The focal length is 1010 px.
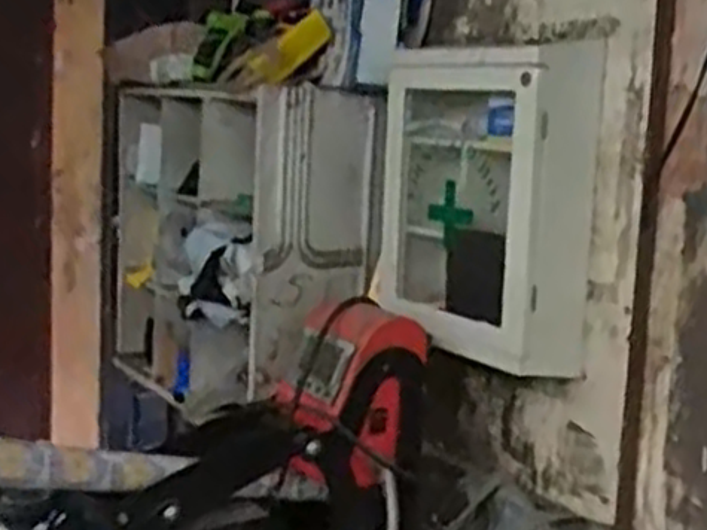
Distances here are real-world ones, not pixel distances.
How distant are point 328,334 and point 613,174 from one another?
0.406 m

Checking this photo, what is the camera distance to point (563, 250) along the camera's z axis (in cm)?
125.2

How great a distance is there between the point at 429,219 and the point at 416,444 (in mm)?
300

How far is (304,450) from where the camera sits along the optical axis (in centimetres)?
124.0

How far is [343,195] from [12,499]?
0.638m

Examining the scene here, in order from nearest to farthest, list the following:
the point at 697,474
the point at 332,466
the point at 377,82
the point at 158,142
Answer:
the point at 697,474
the point at 332,466
the point at 377,82
the point at 158,142

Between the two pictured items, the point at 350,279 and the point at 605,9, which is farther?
the point at 350,279

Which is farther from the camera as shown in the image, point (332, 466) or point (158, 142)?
point (158, 142)

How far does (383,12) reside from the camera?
4.709 ft

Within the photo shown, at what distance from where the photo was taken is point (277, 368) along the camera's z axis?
1566 millimetres

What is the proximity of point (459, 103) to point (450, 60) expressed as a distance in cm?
6.1

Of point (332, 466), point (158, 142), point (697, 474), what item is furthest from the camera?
point (158, 142)

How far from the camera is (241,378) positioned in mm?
1608

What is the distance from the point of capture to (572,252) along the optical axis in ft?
4.136

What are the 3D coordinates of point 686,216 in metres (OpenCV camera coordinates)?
(0.379, -0.055, 1.136)

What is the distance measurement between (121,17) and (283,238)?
58.48 inches

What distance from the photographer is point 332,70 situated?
1.487 meters

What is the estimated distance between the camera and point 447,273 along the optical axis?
1.344 meters

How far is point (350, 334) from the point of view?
4.136 ft

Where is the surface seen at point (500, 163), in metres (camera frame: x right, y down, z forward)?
(0.180, -0.125, 1.225)

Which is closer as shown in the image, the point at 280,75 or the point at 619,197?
the point at 619,197

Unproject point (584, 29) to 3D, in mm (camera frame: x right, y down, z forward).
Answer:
(286, -293, 1242)

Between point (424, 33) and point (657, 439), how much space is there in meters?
0.670
